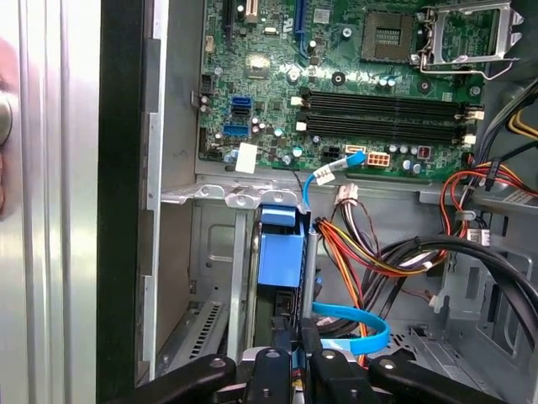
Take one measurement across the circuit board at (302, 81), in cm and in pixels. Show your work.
Physical size ≈ 24.2 cm
Opposite edges: (203, 75), (480, 93)
Size in the image = √((480 − 203)² + (93 − 75)²) = 278 px
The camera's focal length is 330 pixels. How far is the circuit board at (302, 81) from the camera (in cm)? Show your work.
Depth = focal length × physical size / size in the image = 330 × 24.2 / 278 = 28.7 cm
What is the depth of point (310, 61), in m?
0.29
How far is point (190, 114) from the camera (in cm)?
28.1
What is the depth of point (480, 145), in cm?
28.9
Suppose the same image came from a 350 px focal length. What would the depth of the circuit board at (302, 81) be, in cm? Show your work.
Depth = focal length × physical size / size in the image = 350 × 24.2 / 278 = 30.5 cm
